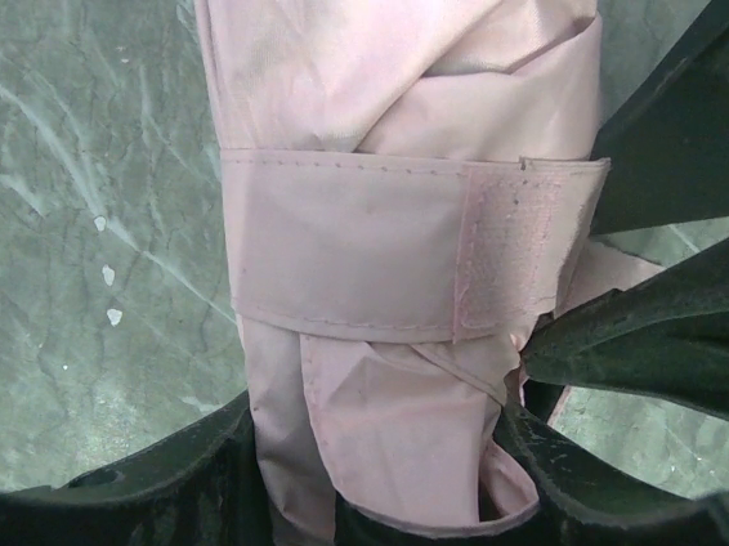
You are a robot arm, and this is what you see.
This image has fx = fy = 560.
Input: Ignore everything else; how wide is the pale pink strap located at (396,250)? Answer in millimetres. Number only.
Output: 29
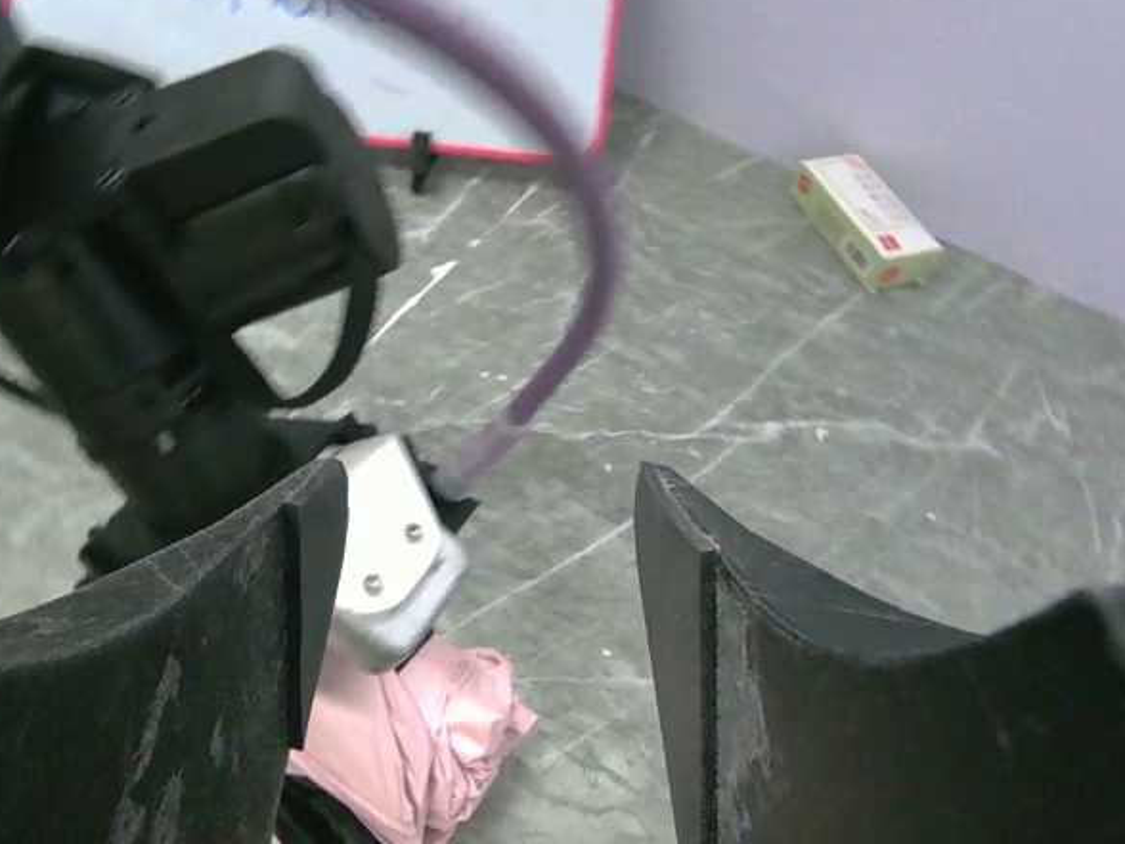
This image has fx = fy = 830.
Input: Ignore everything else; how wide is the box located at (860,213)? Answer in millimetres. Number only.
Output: 61
